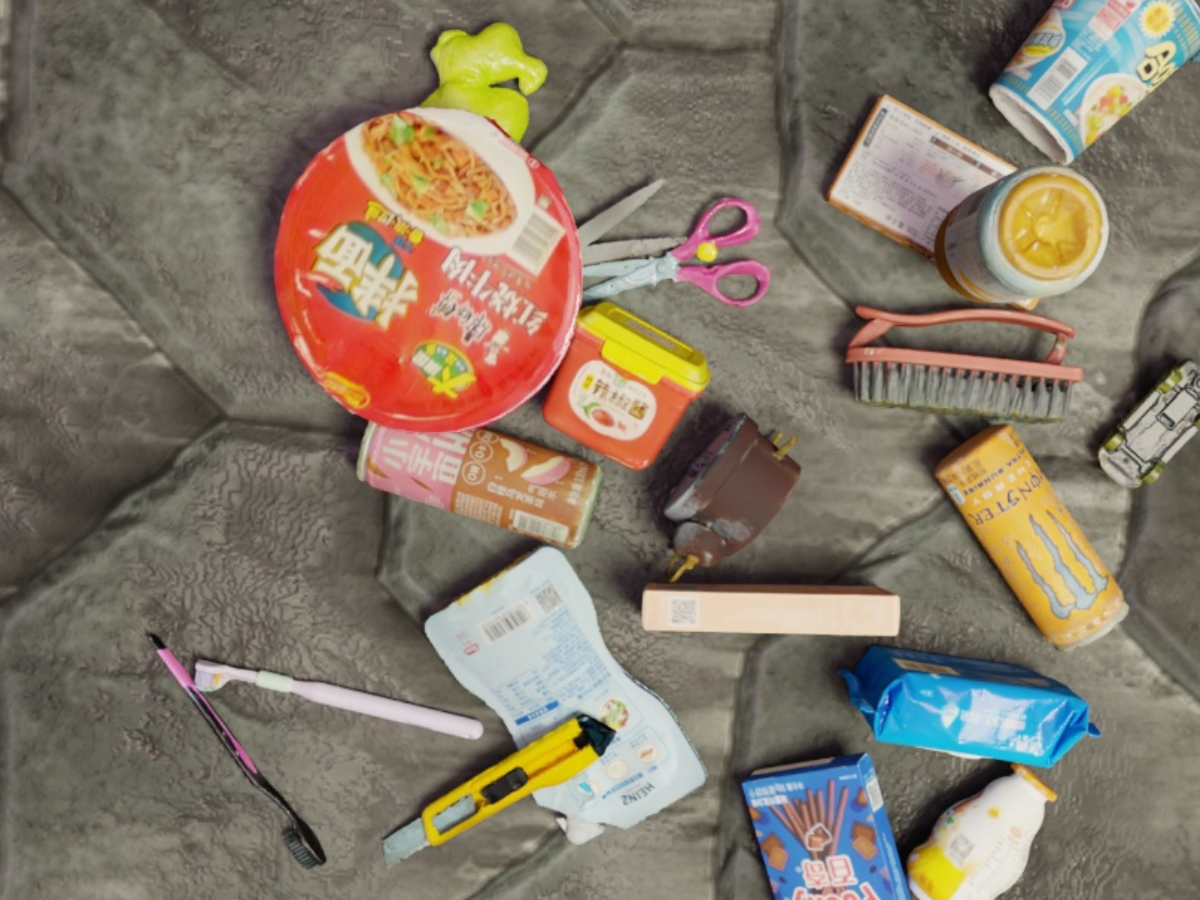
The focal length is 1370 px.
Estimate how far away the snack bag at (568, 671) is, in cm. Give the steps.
Endpoints: (487, 581), (645, 820)
Physical size: about 18.7 cm
Apparent size = sqrt((645 - 487)^2 + (820 - 581)^2) = 287 px
Depth = focal length * physical size / apparent size = 1370 * 18.7 / 287 = 89.3 cm
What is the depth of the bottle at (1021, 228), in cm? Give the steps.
Endpoints: (936, 240), (1108, 240)
Physical size: about 9.8 cm
Apparent size = 1108 - 936 = 172 px
Depth = focal length * physical size / apparent size = 1370 * 9.8 / 172 = 78.1 cm
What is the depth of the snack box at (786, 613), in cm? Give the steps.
Endpoints: (640, 607), (900, 612)
Physical size: about 16.5 cm
Apparent size = sqrt((900 - 640)^2 + (612 - 607)^2) = 260 px
Depth = focal length * physical size / apparent size = 1370 * 16.5 / 260 = 86.9 cm
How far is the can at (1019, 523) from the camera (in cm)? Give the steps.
Endpoints: (965, 441), (1099, 637)
Physical size: about 15.4 cm
Apparent size = sqrt((1099 - 965)^2 + (637 - 441)^2) = 237 px
Depth = focal length * physical size / apparent size = 1370 * 15.4 / 237 = 89.0 cm
